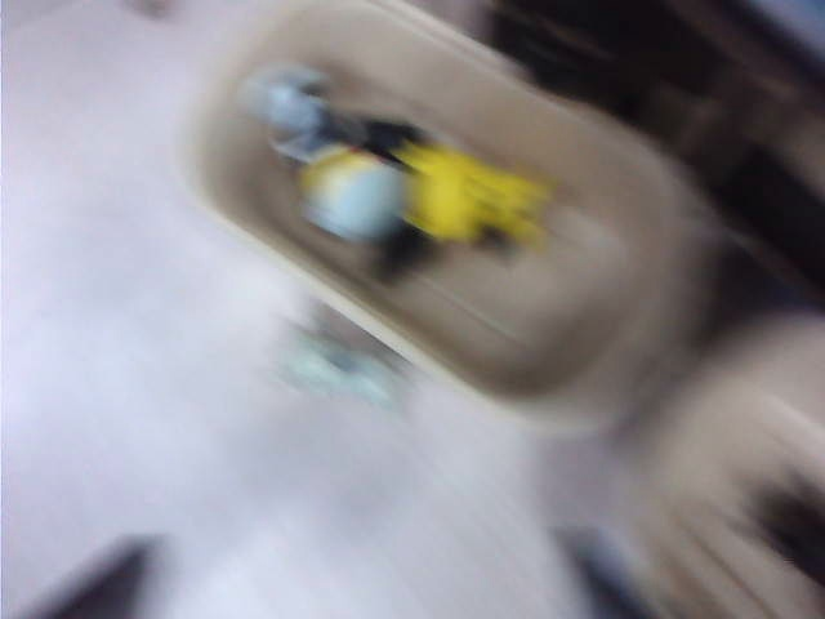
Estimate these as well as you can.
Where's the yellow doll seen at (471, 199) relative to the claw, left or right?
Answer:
I'm going with right.
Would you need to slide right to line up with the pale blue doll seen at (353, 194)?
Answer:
no
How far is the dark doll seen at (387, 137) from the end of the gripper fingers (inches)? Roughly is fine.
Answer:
The dark doll seen at (387, 137) is 7 inches away.
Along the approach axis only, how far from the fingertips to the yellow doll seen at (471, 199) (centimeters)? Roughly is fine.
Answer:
Approximately 15 centimeters.
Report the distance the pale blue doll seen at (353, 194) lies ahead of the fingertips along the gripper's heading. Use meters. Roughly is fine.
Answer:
The pale blue doll seen at (353, 194) is 0.15 meters ahead.
